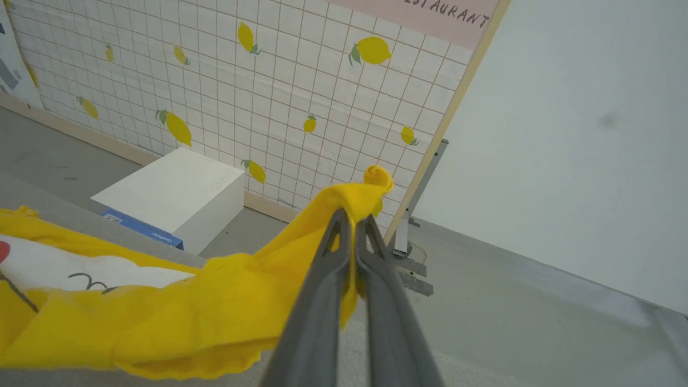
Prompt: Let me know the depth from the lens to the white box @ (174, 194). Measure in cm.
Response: 67.6

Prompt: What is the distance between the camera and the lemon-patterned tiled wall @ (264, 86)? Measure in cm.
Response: 65.1

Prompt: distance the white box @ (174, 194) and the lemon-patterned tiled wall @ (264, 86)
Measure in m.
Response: 0.348

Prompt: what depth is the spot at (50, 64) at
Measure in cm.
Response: 77.3

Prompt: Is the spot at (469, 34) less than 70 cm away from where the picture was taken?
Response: Yes.

